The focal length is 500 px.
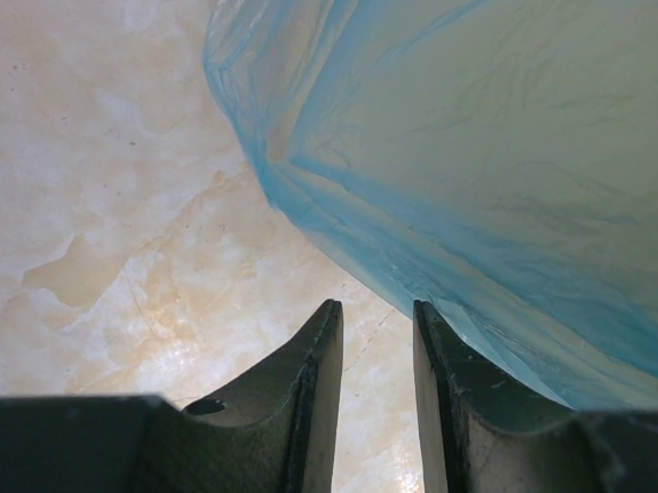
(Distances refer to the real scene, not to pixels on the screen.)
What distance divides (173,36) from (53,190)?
0.09m

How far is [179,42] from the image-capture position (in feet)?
0.80

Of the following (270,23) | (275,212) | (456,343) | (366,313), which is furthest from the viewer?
(366,313)

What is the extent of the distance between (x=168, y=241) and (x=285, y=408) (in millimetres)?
195

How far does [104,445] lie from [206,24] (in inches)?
9.76

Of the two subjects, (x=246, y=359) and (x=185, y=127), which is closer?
(x=185, y=127)

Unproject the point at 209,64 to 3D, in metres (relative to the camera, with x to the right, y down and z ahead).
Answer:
(-0.057, -0.089, 0.247)

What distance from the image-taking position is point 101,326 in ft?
0.81

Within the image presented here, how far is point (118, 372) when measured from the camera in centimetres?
25.2

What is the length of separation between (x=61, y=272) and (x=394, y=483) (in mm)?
240

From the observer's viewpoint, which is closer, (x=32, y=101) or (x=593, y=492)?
(x=593, y=492)

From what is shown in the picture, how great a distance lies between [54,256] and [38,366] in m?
0.05

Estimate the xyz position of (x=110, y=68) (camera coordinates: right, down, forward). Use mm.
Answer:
(-98, -81, 233)

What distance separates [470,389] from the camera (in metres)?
0.08

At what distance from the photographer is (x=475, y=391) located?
0.08 meters

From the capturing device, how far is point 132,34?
0.23 metres

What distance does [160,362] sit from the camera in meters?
0.26

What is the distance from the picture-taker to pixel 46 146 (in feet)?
0.75

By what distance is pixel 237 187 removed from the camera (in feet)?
0.86

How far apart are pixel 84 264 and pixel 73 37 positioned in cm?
10.1

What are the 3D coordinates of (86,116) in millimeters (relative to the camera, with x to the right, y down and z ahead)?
(-108, -58, 232)

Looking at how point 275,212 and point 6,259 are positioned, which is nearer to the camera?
point 6,259

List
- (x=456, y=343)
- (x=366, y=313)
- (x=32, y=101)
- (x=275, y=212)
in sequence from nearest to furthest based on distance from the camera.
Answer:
1. (x=456, y=343)
2. (x=32, y=101)
3. (x=275, y=212)
4. (x=366, y=313)
